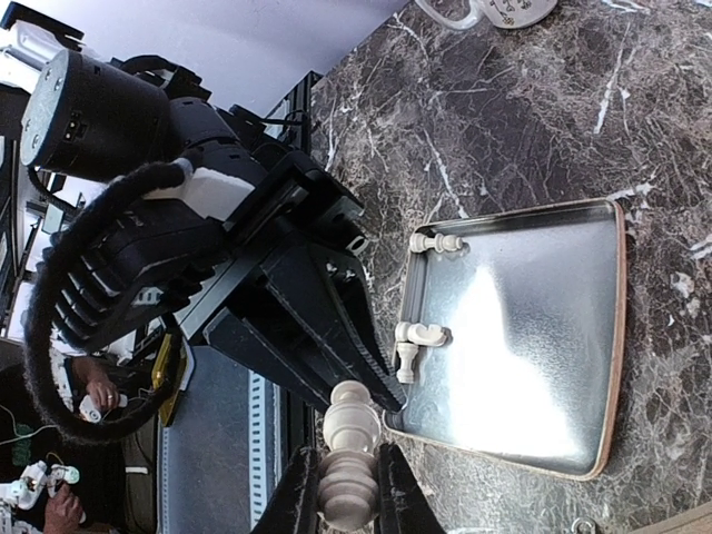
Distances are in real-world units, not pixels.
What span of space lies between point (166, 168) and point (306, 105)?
0.542m

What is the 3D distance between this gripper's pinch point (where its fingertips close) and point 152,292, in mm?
72

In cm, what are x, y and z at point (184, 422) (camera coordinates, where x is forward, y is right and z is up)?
(59.4, -28.4, -27.1)

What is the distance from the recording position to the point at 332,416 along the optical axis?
11.1 cm

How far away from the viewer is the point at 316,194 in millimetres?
156

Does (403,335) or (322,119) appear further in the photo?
(322,119)

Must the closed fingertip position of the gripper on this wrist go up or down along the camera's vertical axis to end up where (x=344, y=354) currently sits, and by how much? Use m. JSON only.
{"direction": "up", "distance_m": 0.019}

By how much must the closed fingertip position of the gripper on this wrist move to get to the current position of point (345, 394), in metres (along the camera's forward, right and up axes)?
(0.027, 0.000, 0.010)

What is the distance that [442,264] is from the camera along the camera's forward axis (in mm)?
299

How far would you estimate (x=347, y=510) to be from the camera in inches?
2.70

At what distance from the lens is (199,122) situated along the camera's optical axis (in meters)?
0.188

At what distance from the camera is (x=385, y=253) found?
0.352 metres

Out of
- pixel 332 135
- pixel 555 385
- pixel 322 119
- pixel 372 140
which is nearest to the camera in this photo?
pixel 555 385

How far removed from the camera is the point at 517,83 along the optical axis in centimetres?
28.4

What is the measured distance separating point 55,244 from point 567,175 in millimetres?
284

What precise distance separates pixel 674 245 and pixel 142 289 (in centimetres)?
25.8

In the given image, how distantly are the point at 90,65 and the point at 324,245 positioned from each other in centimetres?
13.6

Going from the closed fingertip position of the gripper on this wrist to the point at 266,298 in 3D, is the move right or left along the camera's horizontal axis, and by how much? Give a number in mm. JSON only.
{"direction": "left", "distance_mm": 33}

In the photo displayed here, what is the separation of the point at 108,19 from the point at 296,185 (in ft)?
2.065

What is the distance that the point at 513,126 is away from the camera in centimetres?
27.9

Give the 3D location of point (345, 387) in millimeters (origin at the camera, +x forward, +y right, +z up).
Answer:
(123, 0, -40)

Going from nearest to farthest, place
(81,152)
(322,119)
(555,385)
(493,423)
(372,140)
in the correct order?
(81,152) → (555,385) → (493,423) → (372,140) → (322,119)

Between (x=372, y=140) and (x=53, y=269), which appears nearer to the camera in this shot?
(x=53, y=269)

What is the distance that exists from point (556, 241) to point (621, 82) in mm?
138

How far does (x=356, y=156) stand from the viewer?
0.434 m

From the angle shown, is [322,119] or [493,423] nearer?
[493,423]

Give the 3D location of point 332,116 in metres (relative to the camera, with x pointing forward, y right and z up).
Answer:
(0.507, -0.019, 0.212)
